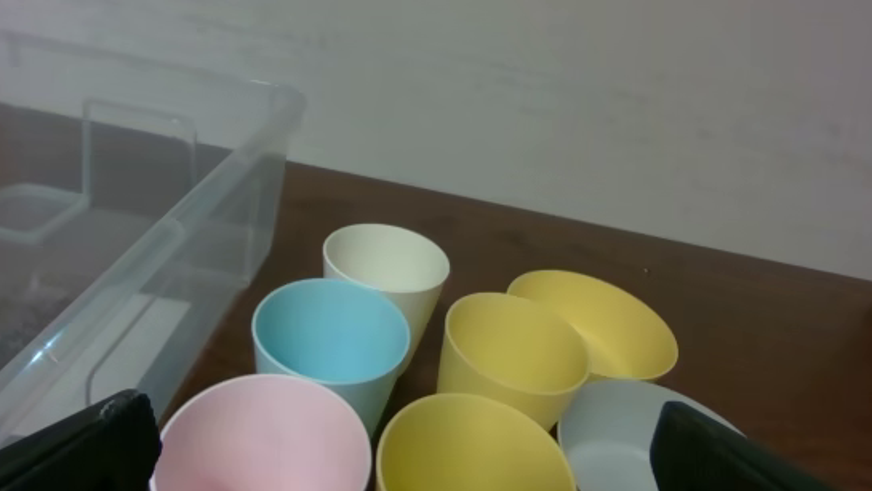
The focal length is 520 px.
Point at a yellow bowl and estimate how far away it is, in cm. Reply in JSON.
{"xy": [628, 335], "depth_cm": 39.4}
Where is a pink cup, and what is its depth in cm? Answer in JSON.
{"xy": [261, 475], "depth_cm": 23.8}
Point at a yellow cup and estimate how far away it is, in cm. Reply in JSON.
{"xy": [474, 474], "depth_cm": 24.0}
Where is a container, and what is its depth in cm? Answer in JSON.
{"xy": [87, 159], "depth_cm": 43.5}
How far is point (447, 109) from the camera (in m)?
0.569
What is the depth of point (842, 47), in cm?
49.6
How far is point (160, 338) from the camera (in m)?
0.278
